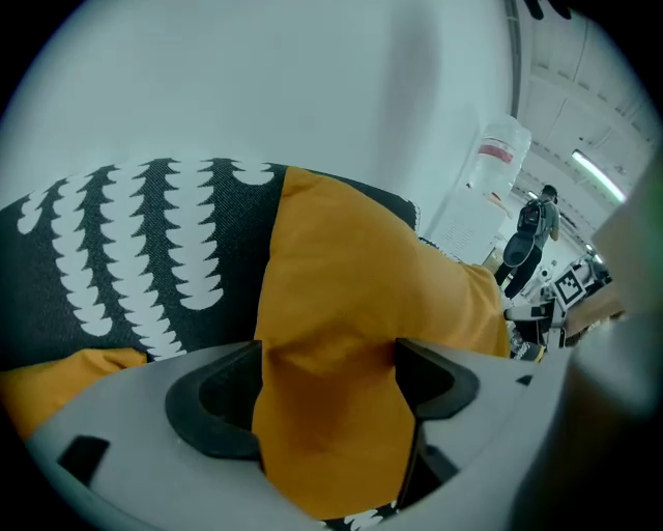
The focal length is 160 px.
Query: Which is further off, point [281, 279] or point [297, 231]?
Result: Point [297, 231].
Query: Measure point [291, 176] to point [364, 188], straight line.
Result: 185 millimetres.
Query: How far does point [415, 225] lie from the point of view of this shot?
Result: 447 millimetres.
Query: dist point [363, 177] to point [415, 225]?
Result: 243 millimetres.
